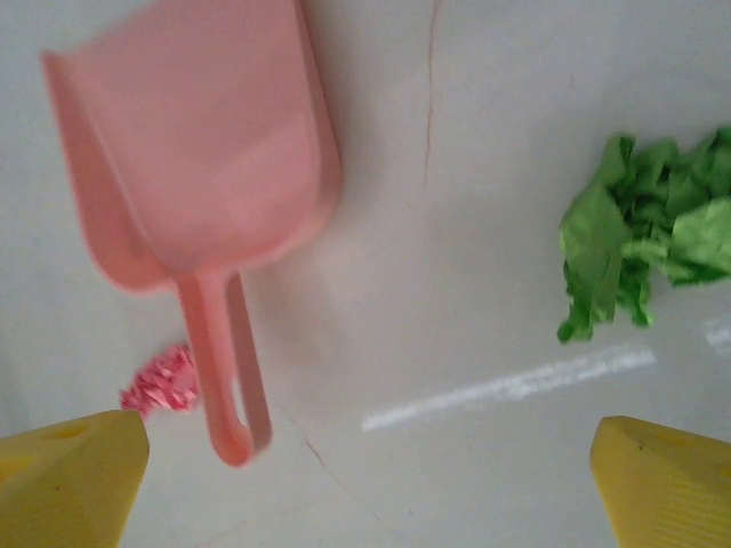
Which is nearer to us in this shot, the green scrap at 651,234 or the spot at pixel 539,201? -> It's the green scrap at 651,234.
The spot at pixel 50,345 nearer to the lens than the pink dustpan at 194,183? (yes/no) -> No
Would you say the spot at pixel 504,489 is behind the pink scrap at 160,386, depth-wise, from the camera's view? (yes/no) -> No
